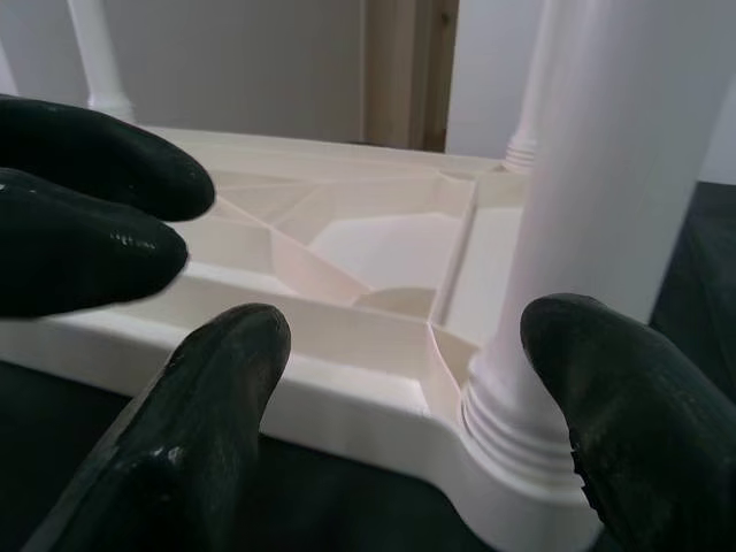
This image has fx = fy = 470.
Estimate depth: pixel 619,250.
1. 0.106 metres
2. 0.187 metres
1
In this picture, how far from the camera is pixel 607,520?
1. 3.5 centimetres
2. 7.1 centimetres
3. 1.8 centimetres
2
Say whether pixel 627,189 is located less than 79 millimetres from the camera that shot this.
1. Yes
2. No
2
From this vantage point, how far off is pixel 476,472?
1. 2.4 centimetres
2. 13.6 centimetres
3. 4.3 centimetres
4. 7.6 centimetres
2
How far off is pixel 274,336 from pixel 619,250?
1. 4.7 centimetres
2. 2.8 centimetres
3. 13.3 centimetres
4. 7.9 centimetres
4
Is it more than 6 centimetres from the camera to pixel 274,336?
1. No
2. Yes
2
